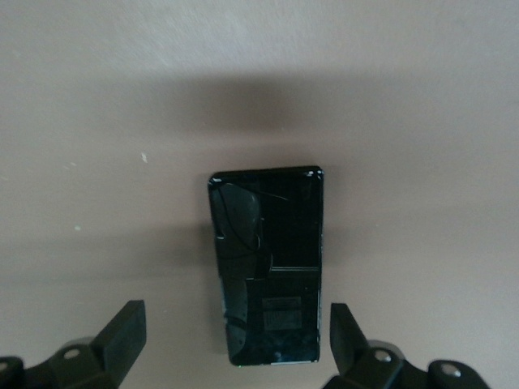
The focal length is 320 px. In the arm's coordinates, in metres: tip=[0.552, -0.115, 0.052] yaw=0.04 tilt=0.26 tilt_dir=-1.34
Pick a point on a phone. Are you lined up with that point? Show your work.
Phone: at (268, 210)
Where the gripper would land: (240, 260)
Error right in the picture ≈ 0.017 m
Error up in the picture ≈ 0.035 m
Picture right, in the arm's axes = (cos(yaw), sin(yaw)) = (cos(0.04), sin(0.04)) = (0.999, 0.040)
Picture up, in the arm's axes = (-sin(yaw), cos(yaw)) = (-0.040, 0.999)
Move = error right × picture right + error up × picture up = 0.017 × (0.999, 0.040) + 0.035 × (-0.040, 0.999) = (0.016, 0.036) m
Target = tip + move = (0.552, -0.115) + (0.016, 0.036) = (0.568, -0.079) m
Length of the move = √(0.016² + 0.036²) = 0.039 m
Lined up (within 0.02 m)? 0.039 ≥ 0.02, so no
